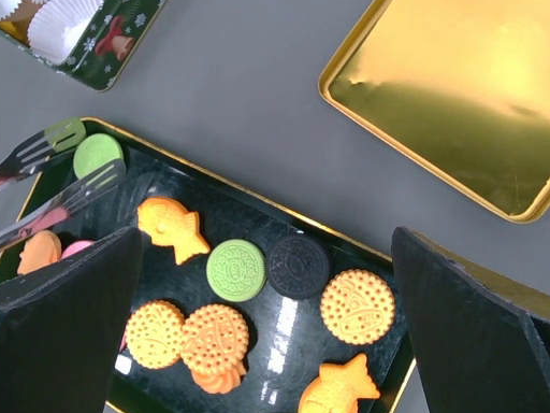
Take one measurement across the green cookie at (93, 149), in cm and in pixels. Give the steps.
Physical span ≈ 2.8 cm
Opposite edges: (87, 136), (100, 166)
Span in the image = sqrt((100 - 87)^2 + (166 - 136)^2) = 33 px
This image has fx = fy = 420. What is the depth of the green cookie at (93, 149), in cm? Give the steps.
Depth = focal length * physical span / span in the image = 420 * 2.8 / 33 = 35.6 cm
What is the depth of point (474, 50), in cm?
29.8
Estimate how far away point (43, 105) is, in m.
0.378
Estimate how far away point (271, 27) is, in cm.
33.9
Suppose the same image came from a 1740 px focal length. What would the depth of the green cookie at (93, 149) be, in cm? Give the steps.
Depth = focal length * physical span / span in the image = 1740 * 2.8 / 33 = 147.6 cm
